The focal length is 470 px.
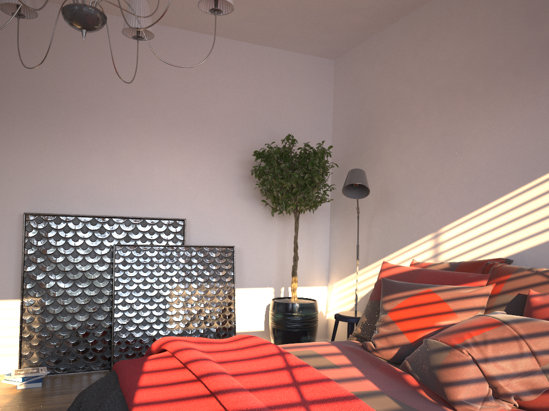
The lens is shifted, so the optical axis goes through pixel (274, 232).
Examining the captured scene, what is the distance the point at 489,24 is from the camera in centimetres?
305

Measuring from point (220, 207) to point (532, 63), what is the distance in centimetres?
265

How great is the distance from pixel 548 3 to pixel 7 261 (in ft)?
13.2

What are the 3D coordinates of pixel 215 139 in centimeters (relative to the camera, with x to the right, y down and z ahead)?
(-54, -84, 431)

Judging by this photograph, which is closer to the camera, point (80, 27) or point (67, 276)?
point (80, 27)

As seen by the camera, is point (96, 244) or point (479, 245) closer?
point (479, 245)

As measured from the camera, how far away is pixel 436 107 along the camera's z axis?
137 inches

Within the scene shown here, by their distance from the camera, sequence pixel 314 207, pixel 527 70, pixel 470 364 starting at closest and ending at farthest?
1. pixel 470 364
2. pixel 527 70
3. pixel 314 207

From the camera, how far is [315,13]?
12.5 feet

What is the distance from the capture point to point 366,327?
9.33ft

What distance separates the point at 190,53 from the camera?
4210mm

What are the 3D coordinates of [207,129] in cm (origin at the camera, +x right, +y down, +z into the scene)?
(-61, -92, 428)

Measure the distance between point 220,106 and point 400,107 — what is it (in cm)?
159

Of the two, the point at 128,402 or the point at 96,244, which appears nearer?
the point at 128,402

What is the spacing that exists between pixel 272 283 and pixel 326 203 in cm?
98

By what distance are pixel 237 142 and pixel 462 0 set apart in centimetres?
213

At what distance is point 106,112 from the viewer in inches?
155

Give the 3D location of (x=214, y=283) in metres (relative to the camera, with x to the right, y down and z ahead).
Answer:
(-0.52, 0.45, 4.11)

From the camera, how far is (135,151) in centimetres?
402

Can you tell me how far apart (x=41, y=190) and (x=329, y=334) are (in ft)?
9.60

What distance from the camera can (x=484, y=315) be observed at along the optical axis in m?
2.04

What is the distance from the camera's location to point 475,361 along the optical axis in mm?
1775

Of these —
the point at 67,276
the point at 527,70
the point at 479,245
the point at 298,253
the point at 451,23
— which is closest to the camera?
the point at 527,70
